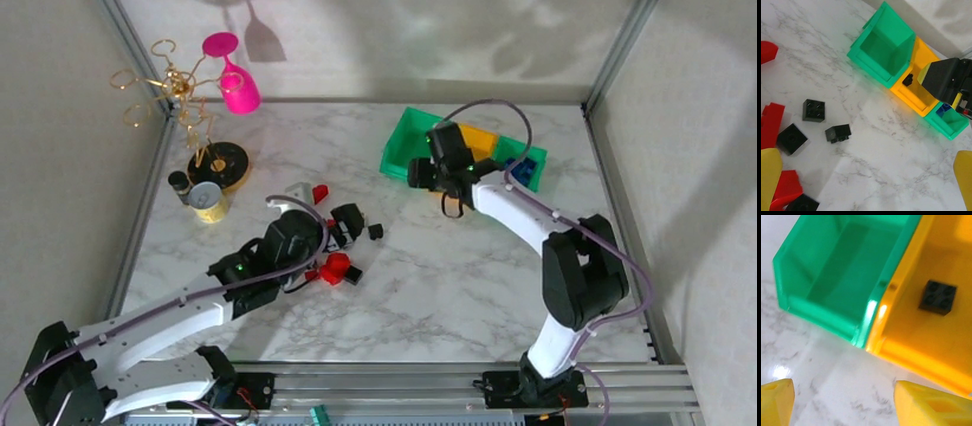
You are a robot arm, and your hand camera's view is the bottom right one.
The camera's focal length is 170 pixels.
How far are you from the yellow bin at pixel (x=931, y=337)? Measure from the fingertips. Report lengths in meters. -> About 0.151 meters from the yellow bin at pixel (x=931, y=337).
